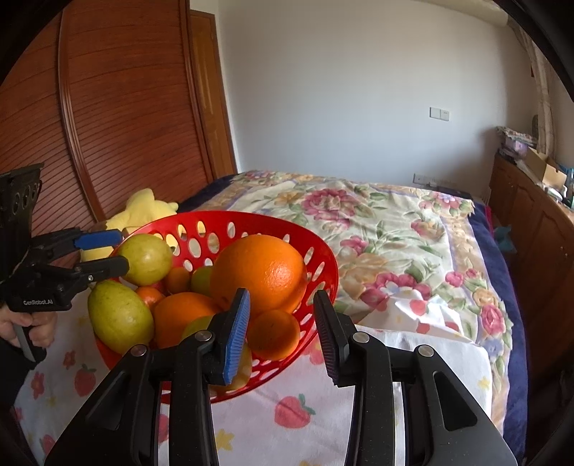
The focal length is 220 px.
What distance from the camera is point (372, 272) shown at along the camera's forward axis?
620 mm

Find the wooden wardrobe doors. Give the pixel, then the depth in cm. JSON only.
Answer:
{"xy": [126, 107], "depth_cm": 63.5}

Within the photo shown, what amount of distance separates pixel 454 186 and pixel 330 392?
6.673 ft

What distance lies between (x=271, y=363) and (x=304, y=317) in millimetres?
50

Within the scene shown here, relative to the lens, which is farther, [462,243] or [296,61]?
[296,61]

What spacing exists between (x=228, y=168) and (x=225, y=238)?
2.068m

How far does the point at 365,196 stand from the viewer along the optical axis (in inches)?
39.55

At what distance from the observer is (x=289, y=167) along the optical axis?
2.102 meters

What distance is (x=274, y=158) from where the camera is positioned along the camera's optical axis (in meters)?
2.108

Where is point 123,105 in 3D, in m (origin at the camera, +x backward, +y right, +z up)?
(-0.621, -0.655, 0.552)

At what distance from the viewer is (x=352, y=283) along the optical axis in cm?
59.2

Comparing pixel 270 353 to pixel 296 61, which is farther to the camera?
pixel 296 61

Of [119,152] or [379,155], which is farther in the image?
[379,155]

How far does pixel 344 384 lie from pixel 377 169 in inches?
77.36

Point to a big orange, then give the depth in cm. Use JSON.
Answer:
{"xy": [262, 272], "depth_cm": 16.2}

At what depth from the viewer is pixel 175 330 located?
0.478ft

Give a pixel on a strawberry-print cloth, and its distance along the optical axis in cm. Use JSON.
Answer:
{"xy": [294, 412], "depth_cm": 15.1}

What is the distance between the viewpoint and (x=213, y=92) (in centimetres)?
167.0

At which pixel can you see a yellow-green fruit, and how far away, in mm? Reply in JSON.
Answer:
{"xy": [149, 258], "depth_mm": 195}

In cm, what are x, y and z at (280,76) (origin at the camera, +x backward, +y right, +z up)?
(-155.7, -0.8, 140.8)

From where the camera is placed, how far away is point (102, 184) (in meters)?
0.642

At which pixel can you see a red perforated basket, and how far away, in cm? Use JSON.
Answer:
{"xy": [251, 218], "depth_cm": 26.7}
